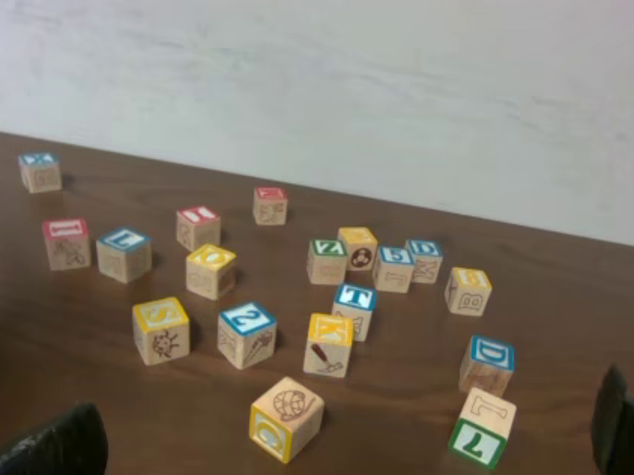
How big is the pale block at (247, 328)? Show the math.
Physical size ≈ 4.3 cm
Edges: (247, 304), (247, 367)
Apparent size = 367 - 304 = 63 px
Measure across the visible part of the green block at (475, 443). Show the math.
Physical size ≈ 3.0 cm
Edges: (452, 433), (500, 454)
Apparent size = √((500 - 452)² + (454 - 433)²) = 52 px
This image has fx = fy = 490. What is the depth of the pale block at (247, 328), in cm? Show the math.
Depth = focal length × physical size / apparent size = 490 × 4.3 / 63 = 33.4 cm
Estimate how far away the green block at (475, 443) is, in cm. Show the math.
Depth = focal length × physical size / apparent size = 490 × 3.0 / 52 = 28.3 cm
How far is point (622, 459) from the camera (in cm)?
8.8
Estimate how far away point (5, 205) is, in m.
0.462
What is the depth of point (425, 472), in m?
0.288
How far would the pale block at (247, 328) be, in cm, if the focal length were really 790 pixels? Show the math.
Depth = focal length × physical size / apparent size = 790 × 4.3 / 63 = 53.9 cm
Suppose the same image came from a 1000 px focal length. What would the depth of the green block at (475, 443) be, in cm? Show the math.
Depth = focal length × physical size / apparent size = 1000 × 3.0 / 52 = 57.7 cm
